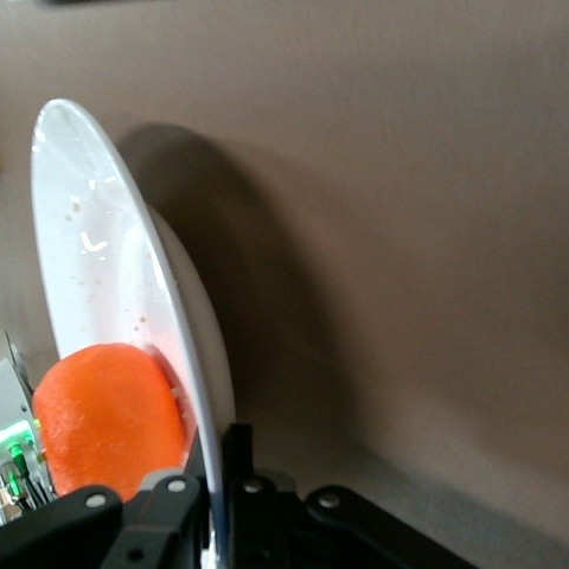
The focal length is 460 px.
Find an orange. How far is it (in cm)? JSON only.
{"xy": [106, 409], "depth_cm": 18.5}
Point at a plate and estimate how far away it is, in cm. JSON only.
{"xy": [121, 281], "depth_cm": 22.9}
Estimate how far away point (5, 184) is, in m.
0.435
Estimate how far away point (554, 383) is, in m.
0.092
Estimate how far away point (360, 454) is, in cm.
14.3
